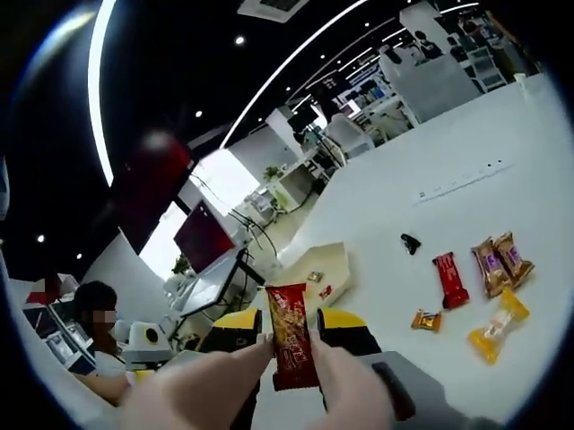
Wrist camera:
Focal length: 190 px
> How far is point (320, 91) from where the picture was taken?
I'd say 85.4in.
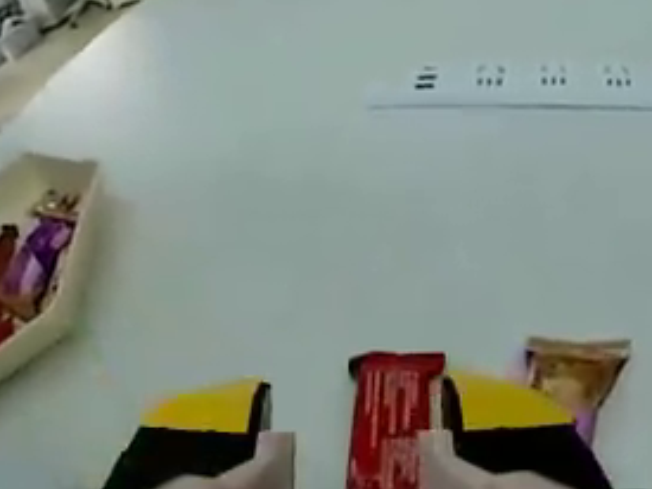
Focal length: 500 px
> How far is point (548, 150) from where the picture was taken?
I'd say 9.6in.
